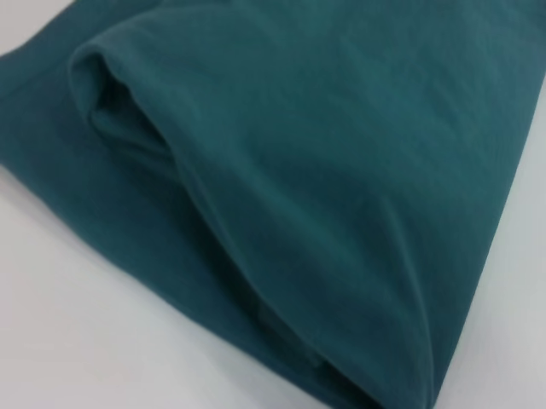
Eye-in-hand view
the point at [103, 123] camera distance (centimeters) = 24
